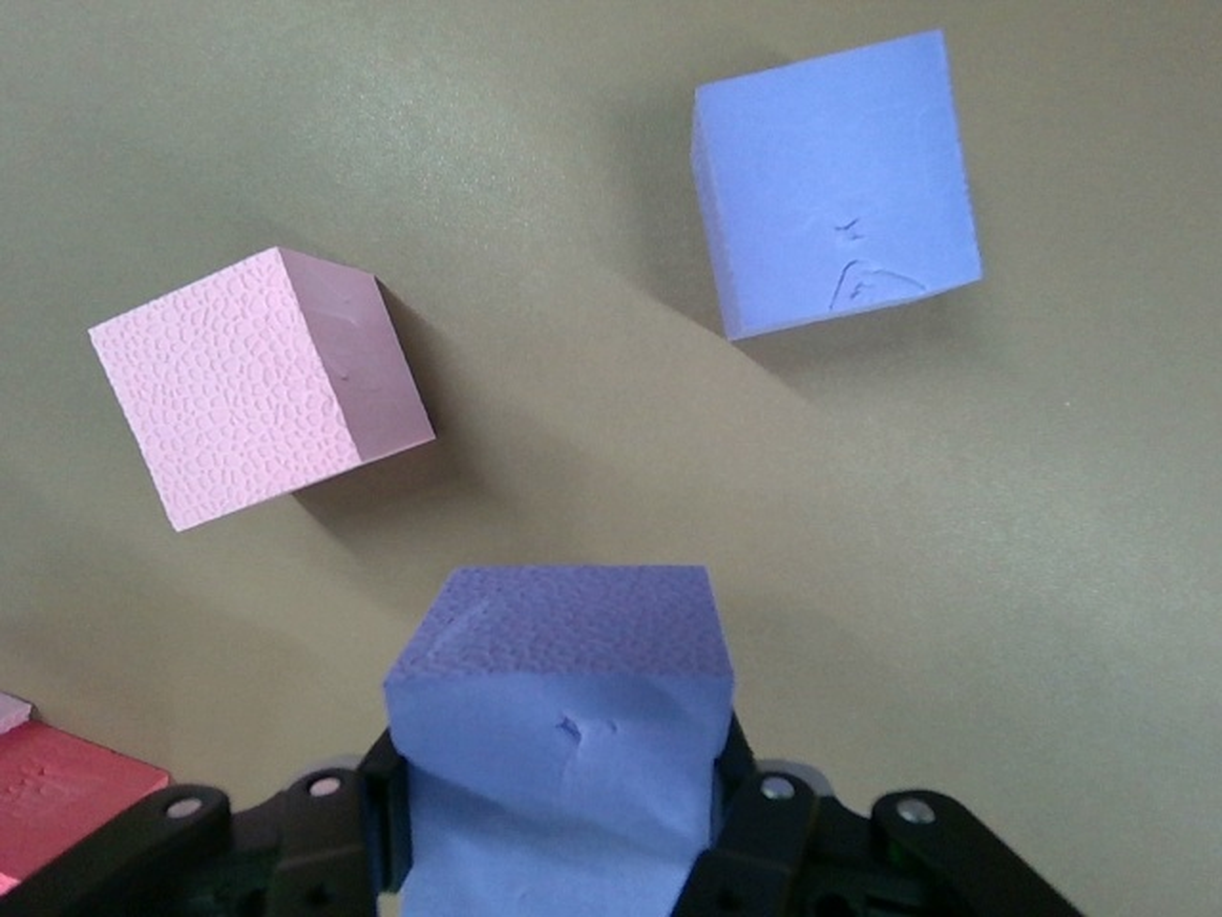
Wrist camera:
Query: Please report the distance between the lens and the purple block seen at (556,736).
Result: 0.128 m
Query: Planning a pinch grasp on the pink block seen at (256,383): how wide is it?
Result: 0.083 m
